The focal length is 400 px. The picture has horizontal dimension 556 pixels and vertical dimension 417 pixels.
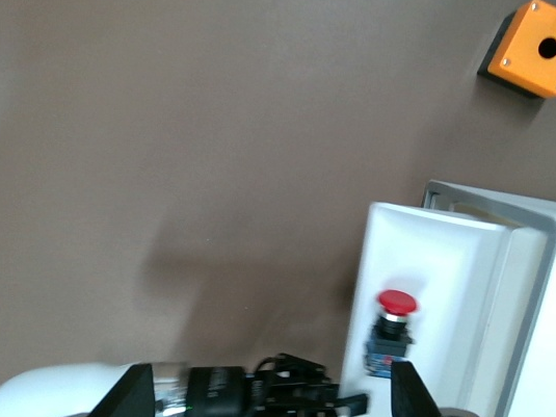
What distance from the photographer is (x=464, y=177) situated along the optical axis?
0.498 m

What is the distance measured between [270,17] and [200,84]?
0.385 ft

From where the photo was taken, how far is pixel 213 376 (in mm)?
345

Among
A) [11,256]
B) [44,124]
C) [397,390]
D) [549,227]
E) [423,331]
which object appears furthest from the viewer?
[11,256]

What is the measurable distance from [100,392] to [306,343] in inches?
12.22

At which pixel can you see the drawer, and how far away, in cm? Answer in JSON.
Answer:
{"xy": [431, 274], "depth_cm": 36.2}

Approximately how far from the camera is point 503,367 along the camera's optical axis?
10.92 inches

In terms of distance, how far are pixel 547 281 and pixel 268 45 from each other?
39.2 cm

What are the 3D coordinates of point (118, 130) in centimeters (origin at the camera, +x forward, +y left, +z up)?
(53.0, 20.4, 10.0)

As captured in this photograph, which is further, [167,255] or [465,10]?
[167,255]

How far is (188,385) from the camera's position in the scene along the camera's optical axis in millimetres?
336

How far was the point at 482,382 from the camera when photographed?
11.63 inches

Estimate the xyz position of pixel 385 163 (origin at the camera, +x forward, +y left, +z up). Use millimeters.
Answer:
(505, -136, 56)

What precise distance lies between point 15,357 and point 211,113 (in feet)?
1.557

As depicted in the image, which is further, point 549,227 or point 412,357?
point 412,357

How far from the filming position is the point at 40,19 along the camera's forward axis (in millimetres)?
513

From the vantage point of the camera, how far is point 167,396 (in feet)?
1.078

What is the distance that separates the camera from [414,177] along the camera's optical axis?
0.505 m
